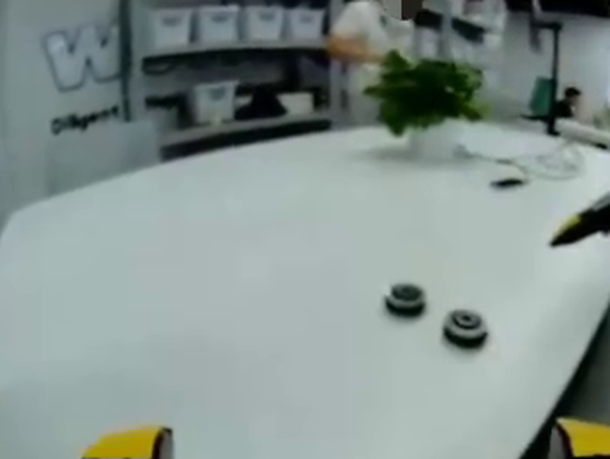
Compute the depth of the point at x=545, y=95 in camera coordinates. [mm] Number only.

1718

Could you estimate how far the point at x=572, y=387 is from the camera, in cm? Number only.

25.1

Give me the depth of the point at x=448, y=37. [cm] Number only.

323.6

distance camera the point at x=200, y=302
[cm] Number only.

40.4

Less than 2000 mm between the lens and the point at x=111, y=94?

No

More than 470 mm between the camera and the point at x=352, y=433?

No

